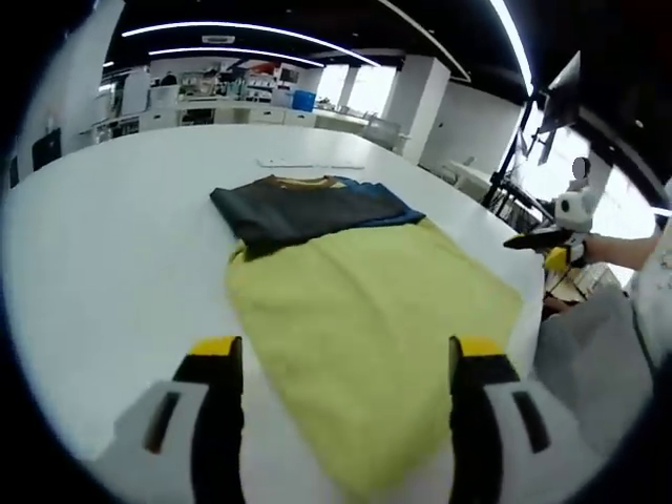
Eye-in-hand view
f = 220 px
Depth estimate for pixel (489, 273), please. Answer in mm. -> 329
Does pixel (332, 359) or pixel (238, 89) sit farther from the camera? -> pixel (238, 89)
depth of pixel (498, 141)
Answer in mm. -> 3516
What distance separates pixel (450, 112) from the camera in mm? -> 4090
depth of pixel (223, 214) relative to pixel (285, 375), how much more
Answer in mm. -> 126
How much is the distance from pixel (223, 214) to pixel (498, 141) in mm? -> 5235
